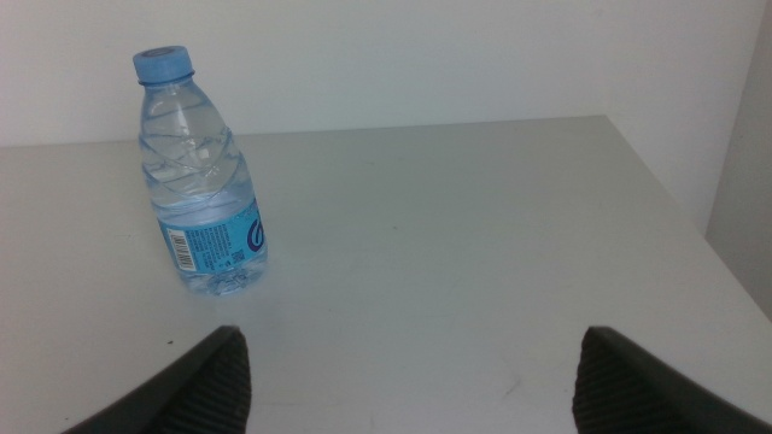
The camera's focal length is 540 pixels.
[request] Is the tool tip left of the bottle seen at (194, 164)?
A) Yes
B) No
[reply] B
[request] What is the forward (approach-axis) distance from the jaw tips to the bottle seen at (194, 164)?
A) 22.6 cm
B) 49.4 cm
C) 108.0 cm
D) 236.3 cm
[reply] A
